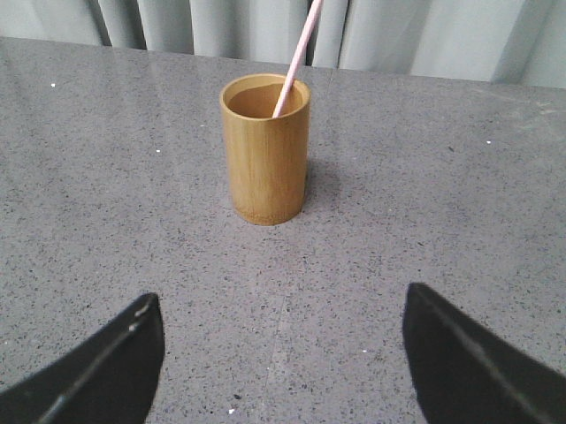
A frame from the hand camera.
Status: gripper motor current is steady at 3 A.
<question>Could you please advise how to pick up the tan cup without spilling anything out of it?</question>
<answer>Grip its sides gently, keeping it upright.</answer>
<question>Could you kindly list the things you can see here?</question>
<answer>I can see a tan cup, a thin pale pink stick, a speckled grey surface, a pale pleated backdrop and two dark gripper fingers.</answer>
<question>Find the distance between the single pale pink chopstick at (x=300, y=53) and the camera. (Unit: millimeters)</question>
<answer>399mm</answer>
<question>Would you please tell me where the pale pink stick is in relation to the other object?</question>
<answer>The pale pink stick is standing inside the tan cup, leaning against its rim.</answer>
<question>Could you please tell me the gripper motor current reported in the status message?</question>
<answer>3 A</answer>
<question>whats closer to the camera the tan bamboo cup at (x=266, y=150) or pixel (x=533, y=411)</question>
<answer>Pixel (x=533, y=411)</answer>
